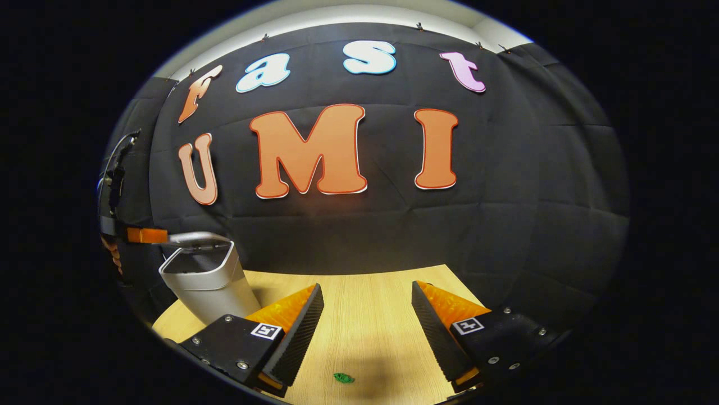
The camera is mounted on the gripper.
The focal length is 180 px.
Where in the image can you see a wooden table? Answer: x=365, y=337
